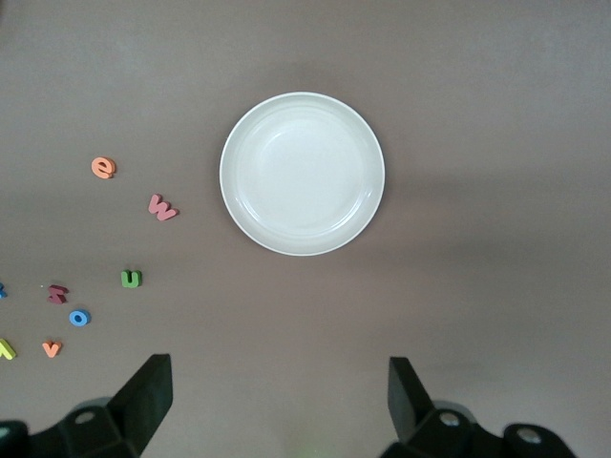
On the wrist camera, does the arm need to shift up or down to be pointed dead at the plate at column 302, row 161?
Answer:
up
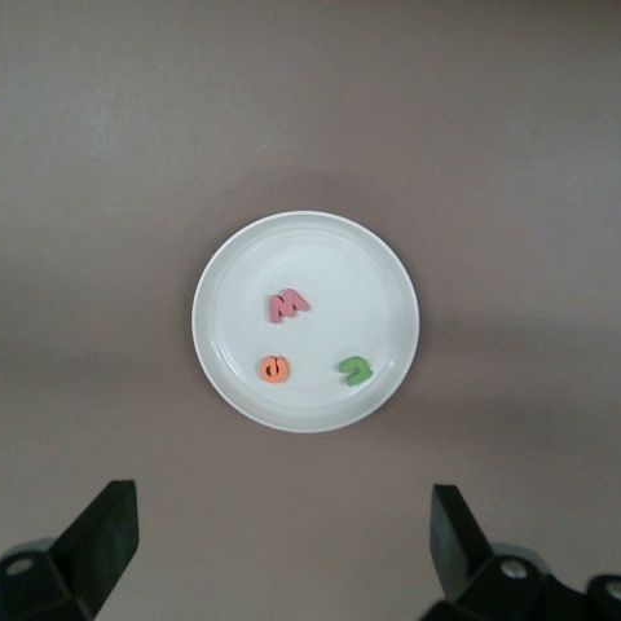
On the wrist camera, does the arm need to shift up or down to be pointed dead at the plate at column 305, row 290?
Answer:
up
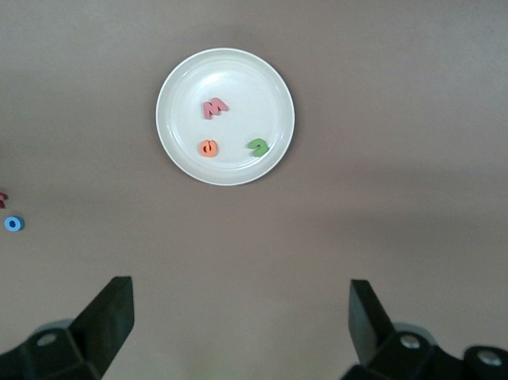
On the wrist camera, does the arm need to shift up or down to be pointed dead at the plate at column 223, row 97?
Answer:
up
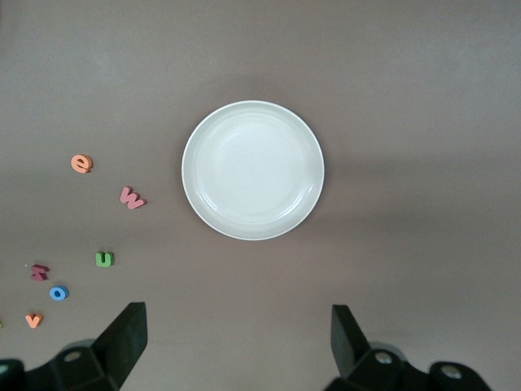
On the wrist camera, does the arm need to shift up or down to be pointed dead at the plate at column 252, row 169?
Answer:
up
